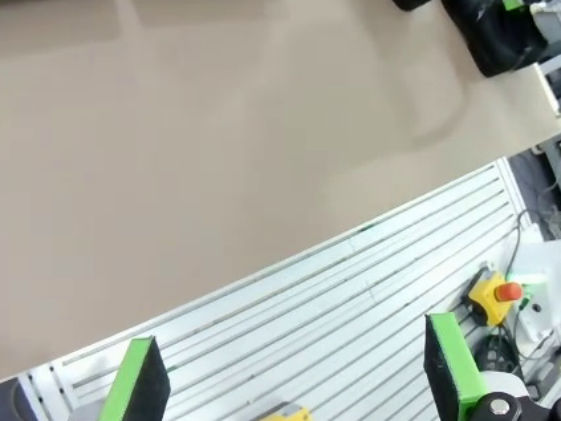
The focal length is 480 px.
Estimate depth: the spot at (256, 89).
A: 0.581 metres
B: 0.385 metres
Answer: A: 0.581 metres
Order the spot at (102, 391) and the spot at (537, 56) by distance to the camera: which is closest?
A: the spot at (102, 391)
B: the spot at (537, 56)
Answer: A: the spot at (102, 391)
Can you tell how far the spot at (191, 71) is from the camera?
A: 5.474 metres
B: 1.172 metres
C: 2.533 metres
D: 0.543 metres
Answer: D: 0.543 metres
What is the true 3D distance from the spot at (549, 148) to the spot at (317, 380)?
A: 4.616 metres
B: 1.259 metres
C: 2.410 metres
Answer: C: 2.410 metres
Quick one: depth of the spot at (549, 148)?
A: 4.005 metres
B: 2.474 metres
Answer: B: 2.474 metres
